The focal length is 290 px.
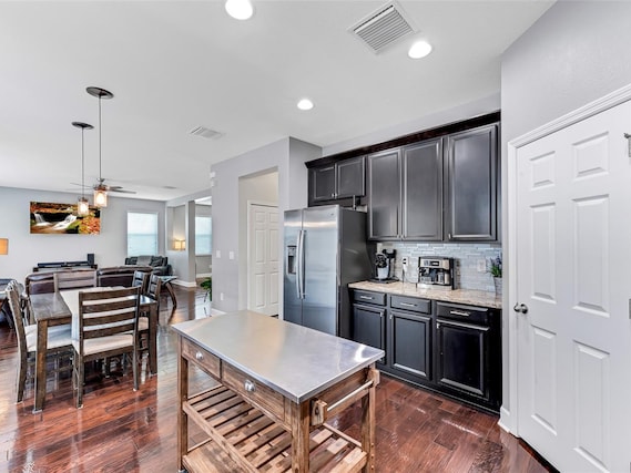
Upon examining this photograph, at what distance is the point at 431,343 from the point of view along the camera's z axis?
2675mm

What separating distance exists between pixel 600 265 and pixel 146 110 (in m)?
3.99

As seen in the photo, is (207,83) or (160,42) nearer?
(160,42)

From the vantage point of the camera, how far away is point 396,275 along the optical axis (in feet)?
11.9

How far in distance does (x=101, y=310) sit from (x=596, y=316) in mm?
3482

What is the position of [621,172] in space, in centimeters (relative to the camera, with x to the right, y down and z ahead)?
(148, -31, 141)

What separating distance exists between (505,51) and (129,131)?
4.14 meters

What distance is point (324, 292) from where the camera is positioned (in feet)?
11.0

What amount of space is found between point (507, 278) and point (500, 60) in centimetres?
169

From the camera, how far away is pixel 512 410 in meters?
2.09

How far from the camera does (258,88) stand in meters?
2.74

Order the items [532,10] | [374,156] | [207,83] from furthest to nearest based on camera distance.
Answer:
[374,156] → [207,83] → [532,10]

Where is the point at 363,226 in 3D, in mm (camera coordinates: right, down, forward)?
(582, -121, 3569)

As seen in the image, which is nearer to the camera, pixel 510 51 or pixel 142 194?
pixel 510 51

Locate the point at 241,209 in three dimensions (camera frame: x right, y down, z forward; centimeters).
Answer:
(-122, -44, 487)

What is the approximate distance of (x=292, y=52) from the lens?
2.21m

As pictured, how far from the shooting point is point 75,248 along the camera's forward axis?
8.55 meters

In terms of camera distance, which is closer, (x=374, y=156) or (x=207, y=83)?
(x=207, y=83)

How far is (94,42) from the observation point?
2078 millimetres

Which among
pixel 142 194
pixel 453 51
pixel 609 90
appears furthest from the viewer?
pixel 142 194

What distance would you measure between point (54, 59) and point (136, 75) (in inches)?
21.1

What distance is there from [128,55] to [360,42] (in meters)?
1.75

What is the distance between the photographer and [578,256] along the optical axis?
1639mm
